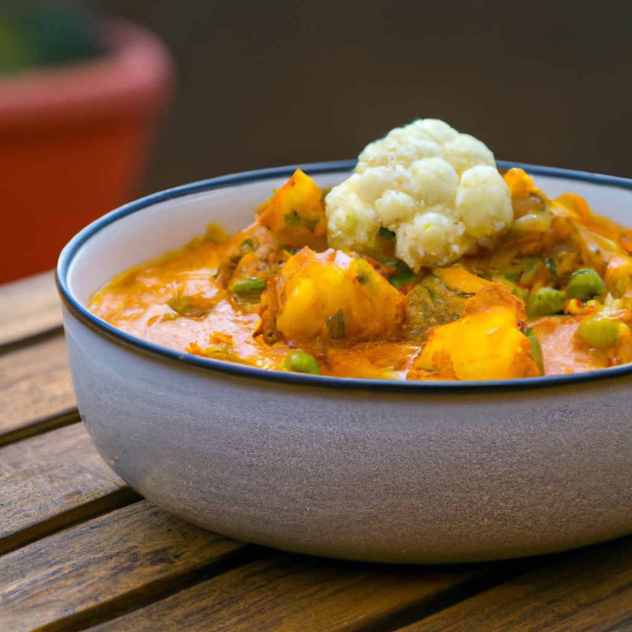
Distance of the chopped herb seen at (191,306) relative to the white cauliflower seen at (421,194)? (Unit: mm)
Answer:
67mm
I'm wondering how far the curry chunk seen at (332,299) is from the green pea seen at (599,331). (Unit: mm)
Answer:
63mm
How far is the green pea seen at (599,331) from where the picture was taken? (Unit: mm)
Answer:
287mm
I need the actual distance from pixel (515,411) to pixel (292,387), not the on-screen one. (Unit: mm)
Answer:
43mm
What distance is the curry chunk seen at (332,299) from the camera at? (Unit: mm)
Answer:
284mm
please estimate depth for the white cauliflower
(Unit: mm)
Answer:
311mm
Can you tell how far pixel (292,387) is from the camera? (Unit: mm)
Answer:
240mm
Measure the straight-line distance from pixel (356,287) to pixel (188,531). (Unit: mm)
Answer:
69mm
